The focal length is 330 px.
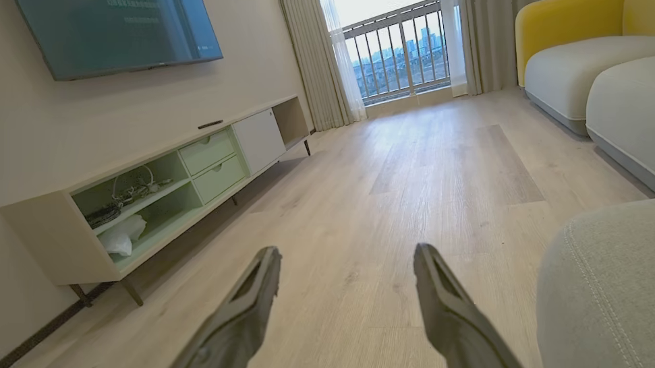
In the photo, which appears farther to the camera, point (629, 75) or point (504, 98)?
point (504, 98)

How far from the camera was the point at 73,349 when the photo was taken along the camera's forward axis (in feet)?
3.815

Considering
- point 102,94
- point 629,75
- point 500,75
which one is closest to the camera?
point 629,75

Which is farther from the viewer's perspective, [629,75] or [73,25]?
[73,25]

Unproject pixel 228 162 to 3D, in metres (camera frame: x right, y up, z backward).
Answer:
(-0.533, 0.113, -1.855)

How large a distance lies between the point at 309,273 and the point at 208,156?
888 millimetres

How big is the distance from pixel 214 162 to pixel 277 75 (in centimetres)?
179.3

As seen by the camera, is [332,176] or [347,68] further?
[347,68]

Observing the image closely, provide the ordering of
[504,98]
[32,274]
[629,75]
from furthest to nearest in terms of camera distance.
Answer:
[504,98], [32,274], [629,75]

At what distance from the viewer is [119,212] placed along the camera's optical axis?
1.295m

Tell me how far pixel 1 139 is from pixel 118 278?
2.238ft

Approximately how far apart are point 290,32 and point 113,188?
9.132 feet

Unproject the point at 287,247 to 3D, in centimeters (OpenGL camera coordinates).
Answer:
(-16.4, -26.9, -139.7)

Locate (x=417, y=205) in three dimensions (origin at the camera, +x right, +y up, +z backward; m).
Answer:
(0.382, -0.096, -1.396)

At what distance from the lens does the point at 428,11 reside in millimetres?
3500

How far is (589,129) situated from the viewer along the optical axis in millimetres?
1342

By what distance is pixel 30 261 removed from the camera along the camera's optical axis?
128.3 centimetres

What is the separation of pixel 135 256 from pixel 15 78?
83.3 cm

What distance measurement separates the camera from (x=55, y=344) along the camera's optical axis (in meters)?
1.226

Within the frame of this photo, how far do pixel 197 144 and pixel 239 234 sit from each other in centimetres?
48.2

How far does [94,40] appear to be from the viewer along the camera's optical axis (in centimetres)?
156.0

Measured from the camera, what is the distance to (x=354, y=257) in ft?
3.827

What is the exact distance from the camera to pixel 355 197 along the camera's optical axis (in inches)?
66.55
